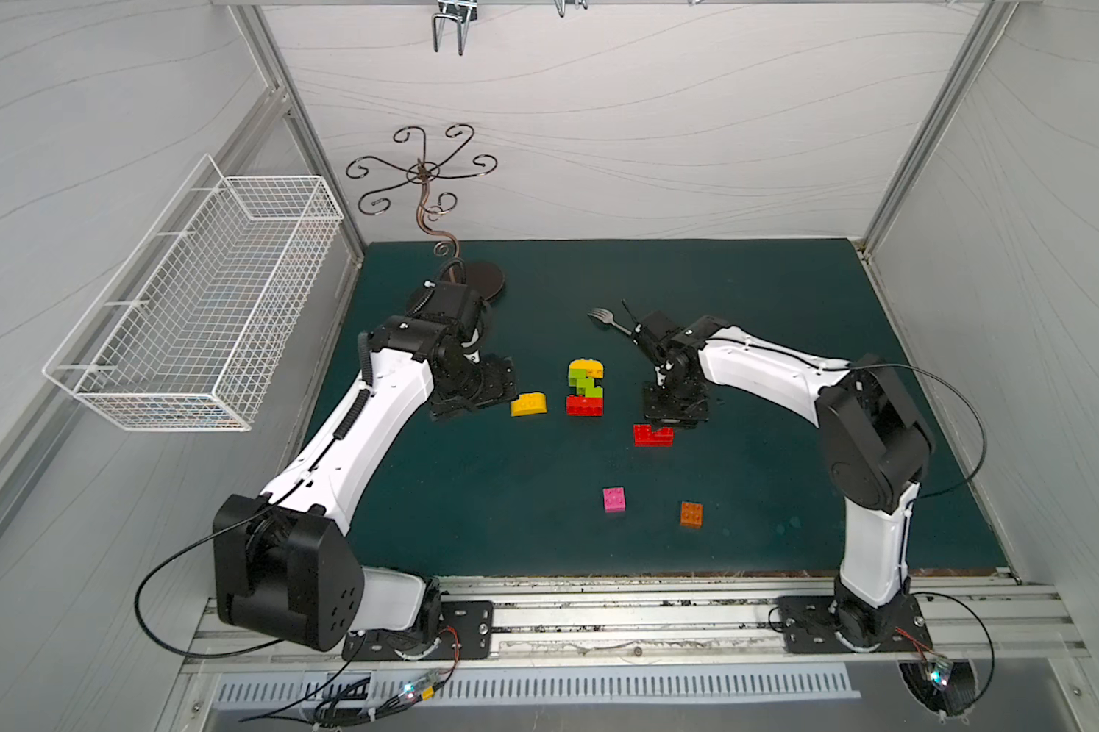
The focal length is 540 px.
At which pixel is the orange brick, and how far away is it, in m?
(691, 512), 0.841 m
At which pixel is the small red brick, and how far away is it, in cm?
(578, 406), 95.9 cm
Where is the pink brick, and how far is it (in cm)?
(615, 499), 85.7 cm
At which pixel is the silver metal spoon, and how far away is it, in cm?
(605, 316), 110.2 cm
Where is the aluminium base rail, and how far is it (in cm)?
(974, 619), 68.8 cm
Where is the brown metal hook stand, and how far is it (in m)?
(486, 281), 1.141 m
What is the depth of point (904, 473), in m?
0.518
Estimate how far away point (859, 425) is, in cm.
50.9
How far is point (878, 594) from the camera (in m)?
0.624
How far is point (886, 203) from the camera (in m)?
1.170
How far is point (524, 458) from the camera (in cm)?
91.4
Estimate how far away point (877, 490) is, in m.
0.505
